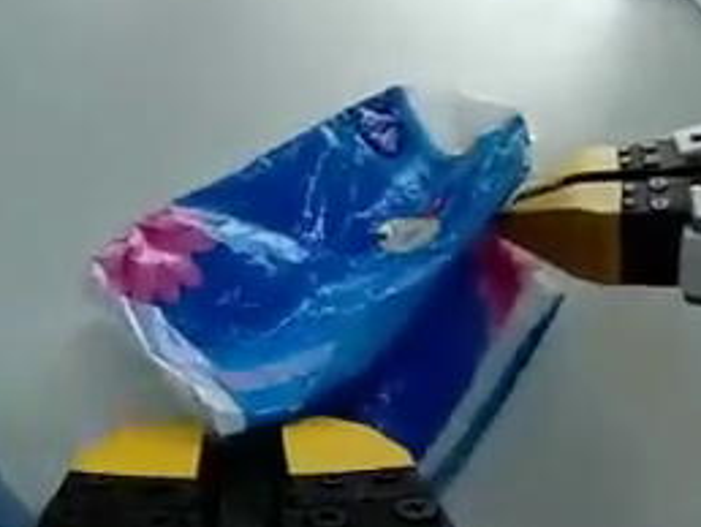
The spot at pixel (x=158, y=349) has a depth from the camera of 12 cm.
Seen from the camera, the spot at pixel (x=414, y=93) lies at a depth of 20 cm.
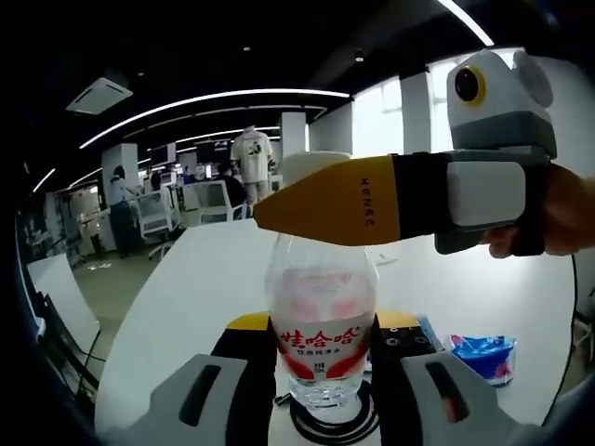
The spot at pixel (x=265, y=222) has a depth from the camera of 7 cm.
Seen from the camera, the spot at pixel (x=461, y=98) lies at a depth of 7 cm.
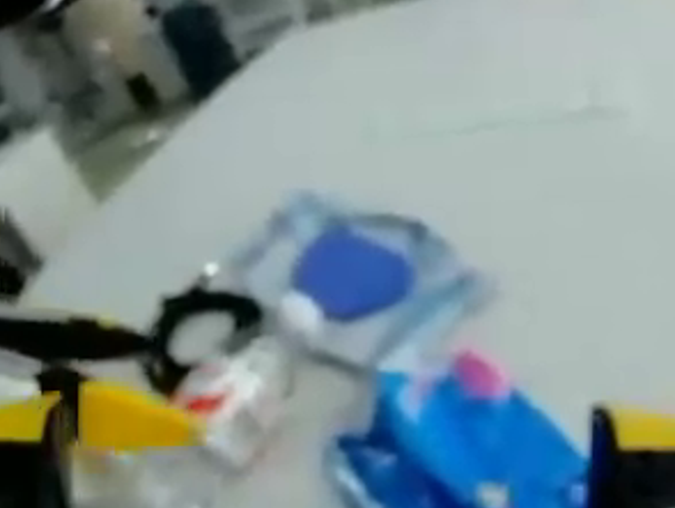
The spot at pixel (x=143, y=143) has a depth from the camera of 367 cm.
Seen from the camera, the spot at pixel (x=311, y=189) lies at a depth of 51 cm.
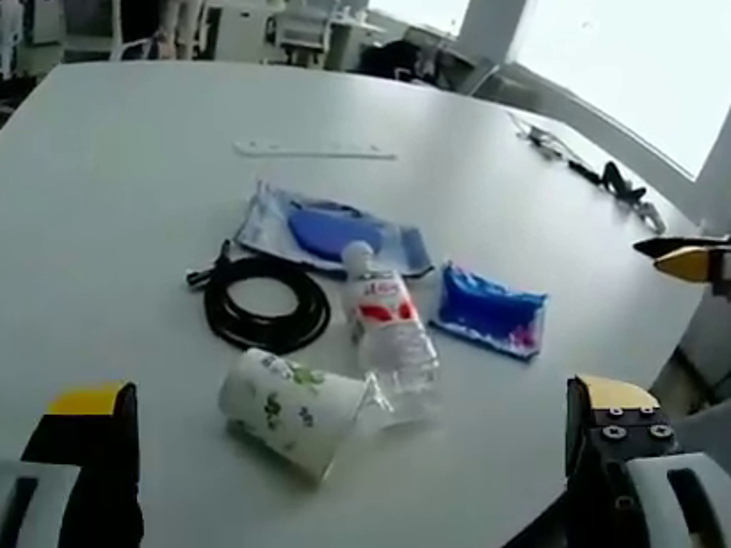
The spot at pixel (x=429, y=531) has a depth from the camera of 22 cm.
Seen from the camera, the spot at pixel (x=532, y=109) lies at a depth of 232 cm.
